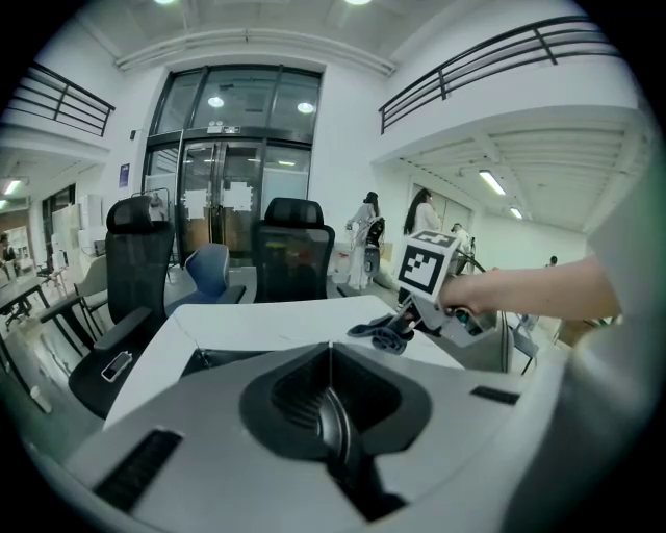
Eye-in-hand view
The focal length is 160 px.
From the camera's viewpoint, the closer of the point at (286, 193) and the point at (443, 250) is the point at (443, 250).
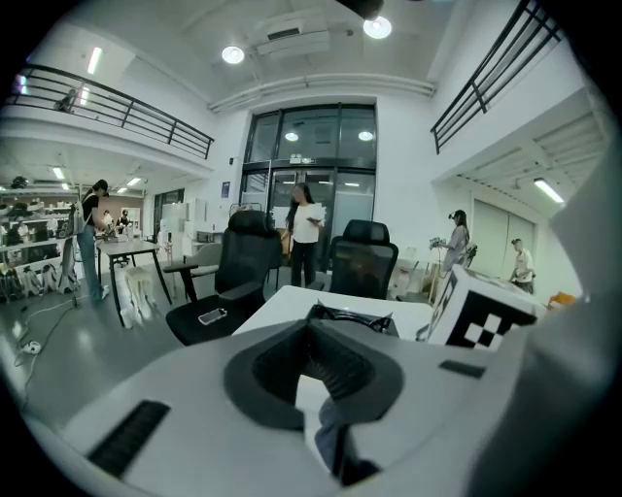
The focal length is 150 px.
From the camera's viewpoint, the closer of the point at (196, 215) and the point at (411, 289) is the point at (411, 289).
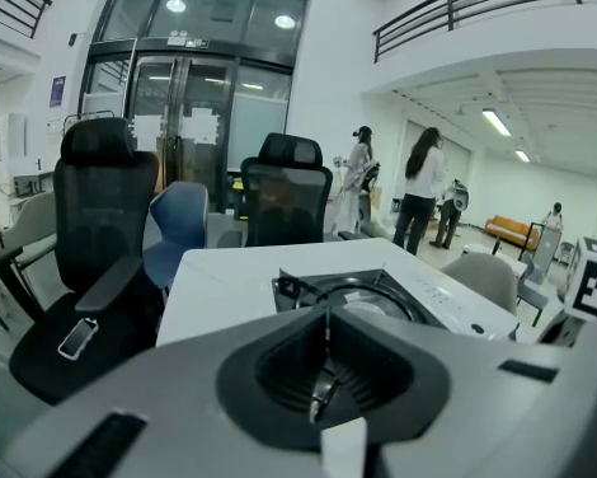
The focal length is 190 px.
From the camera's viewpoint, the closer of the point at (261, 272) and the point at (396, 212) is the point at (261, 272).
